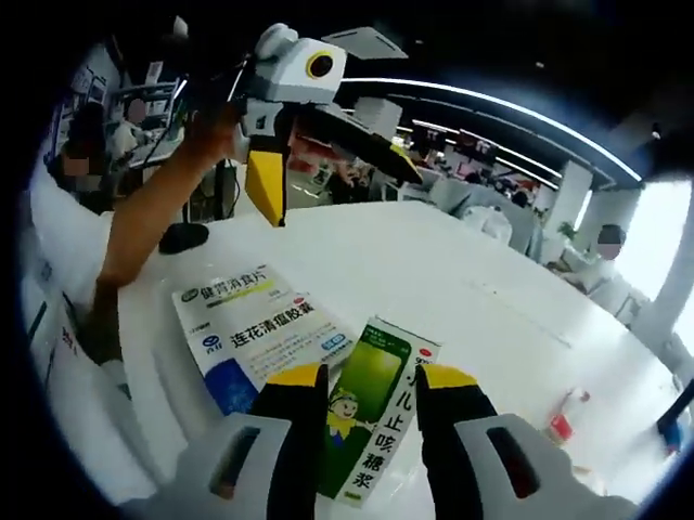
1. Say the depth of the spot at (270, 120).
about 136 mm
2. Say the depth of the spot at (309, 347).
about 162 mm
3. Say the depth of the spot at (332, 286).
about 343 mm
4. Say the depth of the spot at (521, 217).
about 1040 mm
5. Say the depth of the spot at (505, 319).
about 385 mm
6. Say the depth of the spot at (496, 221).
about 1022 mm
